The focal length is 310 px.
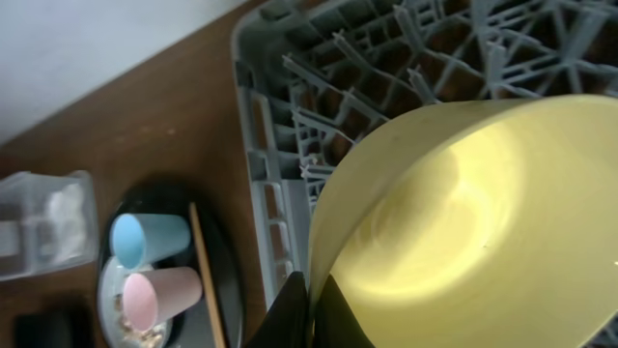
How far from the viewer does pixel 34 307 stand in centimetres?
76.2

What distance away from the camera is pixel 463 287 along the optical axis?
0.465 feet

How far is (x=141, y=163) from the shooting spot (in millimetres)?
558

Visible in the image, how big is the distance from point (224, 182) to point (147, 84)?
257 millimetres

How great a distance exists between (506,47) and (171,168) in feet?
1.566

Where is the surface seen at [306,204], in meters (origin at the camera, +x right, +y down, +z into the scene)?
(0.000, 0.036, 0.356)

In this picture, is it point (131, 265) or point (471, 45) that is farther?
point (131, 265)

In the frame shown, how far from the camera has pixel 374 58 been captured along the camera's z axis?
0.334m

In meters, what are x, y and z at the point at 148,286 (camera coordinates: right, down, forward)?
(-0.201, 0.145, 0.396)

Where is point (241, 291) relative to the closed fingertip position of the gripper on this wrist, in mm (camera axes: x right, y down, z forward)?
(-88, 127, 332)

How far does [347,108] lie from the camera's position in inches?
13.68

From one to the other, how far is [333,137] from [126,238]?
318mm

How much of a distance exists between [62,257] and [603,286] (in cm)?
82.6

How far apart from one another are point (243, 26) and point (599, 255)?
31.6 centimetres

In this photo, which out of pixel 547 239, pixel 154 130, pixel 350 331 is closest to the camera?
pixel 350 331

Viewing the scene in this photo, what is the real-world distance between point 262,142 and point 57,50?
17.22 inches

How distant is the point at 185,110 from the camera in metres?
0.502

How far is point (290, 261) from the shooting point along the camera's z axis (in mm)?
309

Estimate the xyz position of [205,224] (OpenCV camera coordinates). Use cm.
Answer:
(-15.0, 7.7, 46.4)

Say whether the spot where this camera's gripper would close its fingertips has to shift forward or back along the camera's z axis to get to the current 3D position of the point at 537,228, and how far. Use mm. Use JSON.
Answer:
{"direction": "forward", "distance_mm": 34}

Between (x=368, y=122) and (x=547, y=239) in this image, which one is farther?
(x=368, y=122)

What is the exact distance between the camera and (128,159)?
0.579 meters

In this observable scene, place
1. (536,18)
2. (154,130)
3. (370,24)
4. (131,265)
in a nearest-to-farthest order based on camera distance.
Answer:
(536,18)
(370,24)
(131,265)
(154,130)

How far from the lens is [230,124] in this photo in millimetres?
454

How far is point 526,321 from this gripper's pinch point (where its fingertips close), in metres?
0.098

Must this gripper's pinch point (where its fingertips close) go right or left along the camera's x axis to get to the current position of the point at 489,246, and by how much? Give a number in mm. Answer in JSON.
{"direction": "right", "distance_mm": 82}
